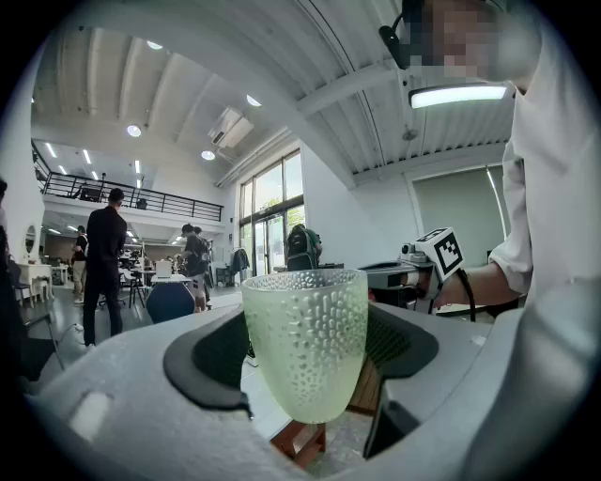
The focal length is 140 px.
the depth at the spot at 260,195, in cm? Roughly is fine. 512 centimeters
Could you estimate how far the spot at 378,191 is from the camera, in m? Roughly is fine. 2.54 meters
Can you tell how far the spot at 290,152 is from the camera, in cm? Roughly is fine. 433 centimeters
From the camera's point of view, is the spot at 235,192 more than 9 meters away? no
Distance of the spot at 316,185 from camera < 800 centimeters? yes
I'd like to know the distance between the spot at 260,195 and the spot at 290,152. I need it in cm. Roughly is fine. 191 centimeters
